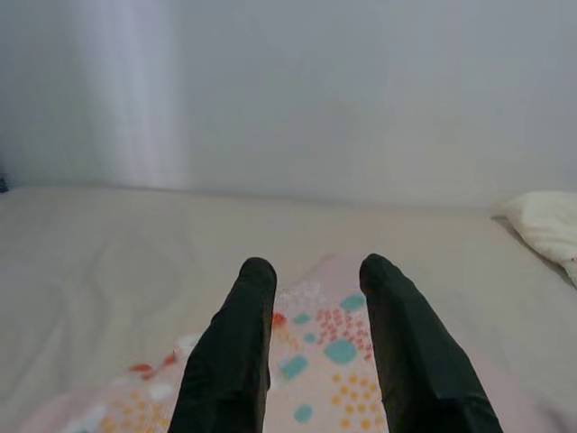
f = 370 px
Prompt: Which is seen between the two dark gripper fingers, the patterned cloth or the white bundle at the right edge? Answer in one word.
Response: Cloth

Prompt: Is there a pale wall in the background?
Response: Yes, there is a pale wall in the background.

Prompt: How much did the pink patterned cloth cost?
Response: I can't tell its price from the photo.

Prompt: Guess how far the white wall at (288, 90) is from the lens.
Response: ~825 millimeters.

